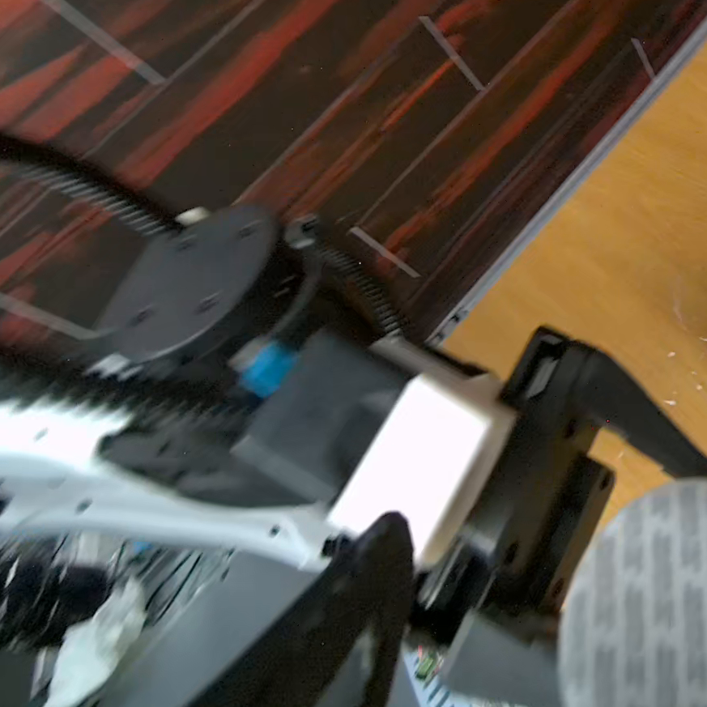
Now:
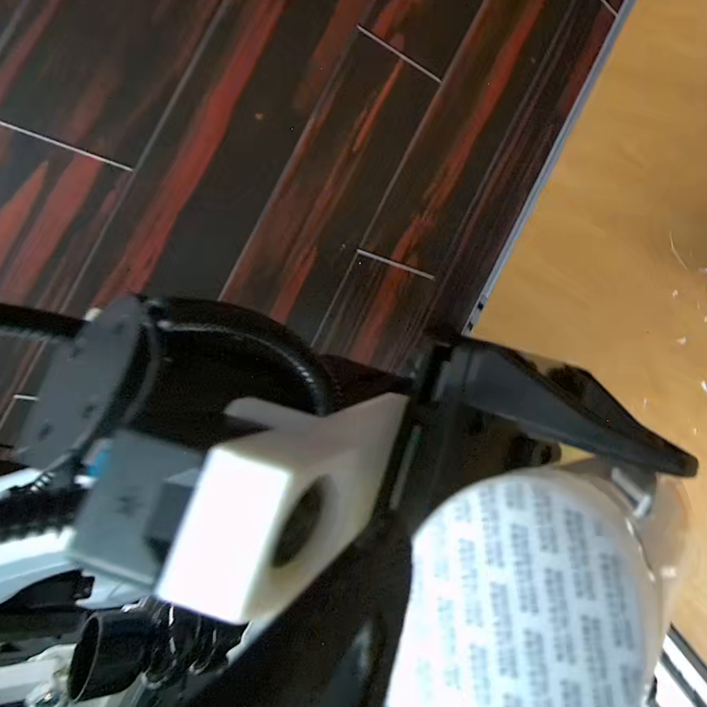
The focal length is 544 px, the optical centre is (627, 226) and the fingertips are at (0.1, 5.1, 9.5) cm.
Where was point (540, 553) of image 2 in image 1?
out of view
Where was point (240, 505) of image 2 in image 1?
[431, 440]
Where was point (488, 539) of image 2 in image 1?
[686, 539]
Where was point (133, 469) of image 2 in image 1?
[323, 380]
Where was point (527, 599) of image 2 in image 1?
out of view
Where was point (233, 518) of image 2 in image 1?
[425, 451]
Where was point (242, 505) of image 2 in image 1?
[434, 441]
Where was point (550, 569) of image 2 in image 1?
out of view
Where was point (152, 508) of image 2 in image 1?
[340, 423]
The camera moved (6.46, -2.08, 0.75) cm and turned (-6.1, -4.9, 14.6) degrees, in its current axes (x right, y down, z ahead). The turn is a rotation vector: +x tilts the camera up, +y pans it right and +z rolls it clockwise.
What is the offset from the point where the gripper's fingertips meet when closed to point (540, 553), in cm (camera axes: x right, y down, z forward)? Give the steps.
Match in image 1: out of view, so can't triangulate
Depth by eye ≈ 10.7 cm
Right of the camera ≈ -1.7 cm
Down from the camera ≈ 6.0 cm
Offset = (right, down, depth) - fingertips = (-1.7, 6.0, 10.7) - (0.1, 5.1, 9.5) = (-1.8, 0.9, 1.2) cm
Between the fingers? maybe
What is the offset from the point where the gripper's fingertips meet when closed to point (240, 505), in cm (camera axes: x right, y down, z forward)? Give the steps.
Match in image 1: (431, 440)
Lens distortion: small
With the camera's turn undone = (431, 440) rotated by (6.1, 4.9, -14.6) degrees = (537, 406)
Shift in x = 537 - 240 = 297 px
Pixels from centre = 537 - 627 = -90 px
Depth = (focal length · move right - pixels from centre · move ahead) / shift = (544 · 6.46 - (-90) · 0.75) / 297 = (3514.24 - (-67.5)) / 297 = 3581.74 / 297 = 12.1 cm
Right of the camera ≈ -8.7 cm
Down from the camera ≈ 5.8 cm
Offset = (right, down, depth) - fingertips = (-8.7, 5.8, 12.1) - (0.1, 5.1, 9.5) = (-8.8, 0.7, 2.6) cm
Between the fingers? no
